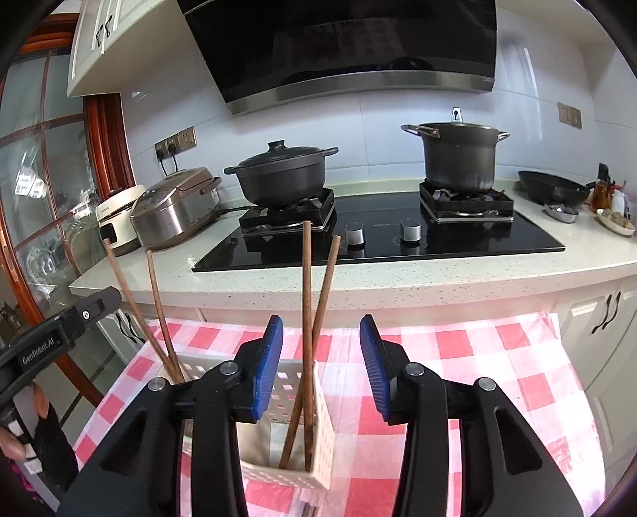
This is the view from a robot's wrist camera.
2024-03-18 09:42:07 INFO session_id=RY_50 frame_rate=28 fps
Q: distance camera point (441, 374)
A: Maybe 28.7 cm.
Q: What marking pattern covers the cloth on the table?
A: Pink and white checks
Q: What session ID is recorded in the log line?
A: The session ID is RY_50.
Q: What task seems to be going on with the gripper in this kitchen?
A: Handling chopsticks in a basket
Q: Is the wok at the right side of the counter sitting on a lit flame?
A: No, the wok is resting on the counter beside the stove.
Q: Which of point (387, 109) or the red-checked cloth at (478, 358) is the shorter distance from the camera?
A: The red-checked cloth at (478, 358), by the look of it.
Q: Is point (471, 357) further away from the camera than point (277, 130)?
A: no
